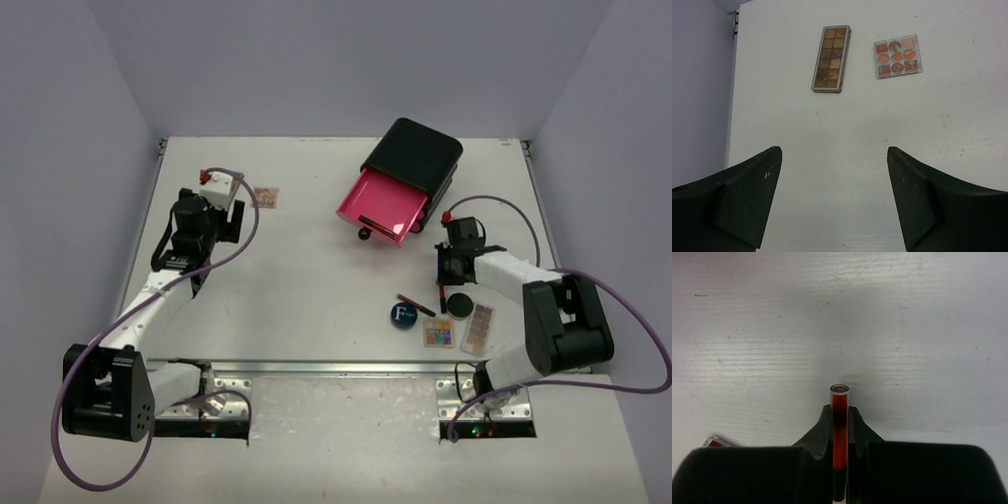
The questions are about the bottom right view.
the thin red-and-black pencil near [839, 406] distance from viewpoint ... 12.9 cm.
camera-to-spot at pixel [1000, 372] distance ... 14.1 cm.
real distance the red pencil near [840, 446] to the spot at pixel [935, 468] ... 11.1 cm.
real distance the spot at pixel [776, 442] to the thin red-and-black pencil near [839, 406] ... 7.7 cm.
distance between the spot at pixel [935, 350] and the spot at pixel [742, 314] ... 13.1 cm.
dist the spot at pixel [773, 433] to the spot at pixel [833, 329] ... 9.7 cm.
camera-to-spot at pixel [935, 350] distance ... 13.8 cm.
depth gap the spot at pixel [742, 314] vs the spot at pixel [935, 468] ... 10.4 cm.
